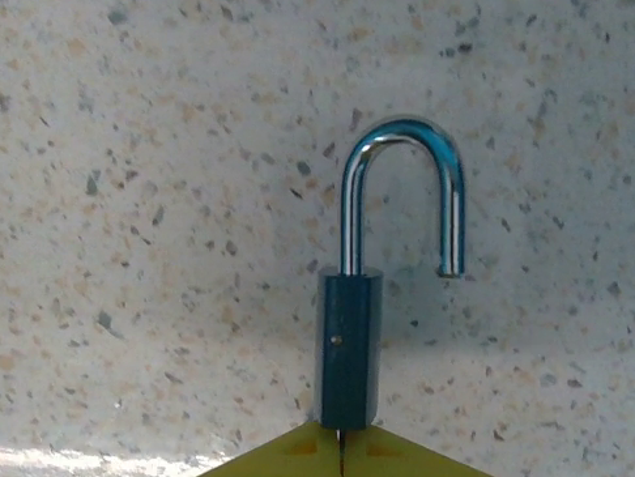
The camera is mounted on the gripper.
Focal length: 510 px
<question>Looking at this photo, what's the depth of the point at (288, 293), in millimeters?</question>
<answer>approx. 119 millimeters</answer>
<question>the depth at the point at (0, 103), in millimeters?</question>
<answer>approx. 116 millimeters</answer>
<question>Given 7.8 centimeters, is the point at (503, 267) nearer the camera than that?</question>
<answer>no</answer>
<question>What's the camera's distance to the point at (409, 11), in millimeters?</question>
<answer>approx. 110 millimeters</answer>
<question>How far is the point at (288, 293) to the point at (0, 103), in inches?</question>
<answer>approx. 3.0 inches</answer>
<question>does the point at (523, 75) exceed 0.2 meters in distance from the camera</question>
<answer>no</answer>
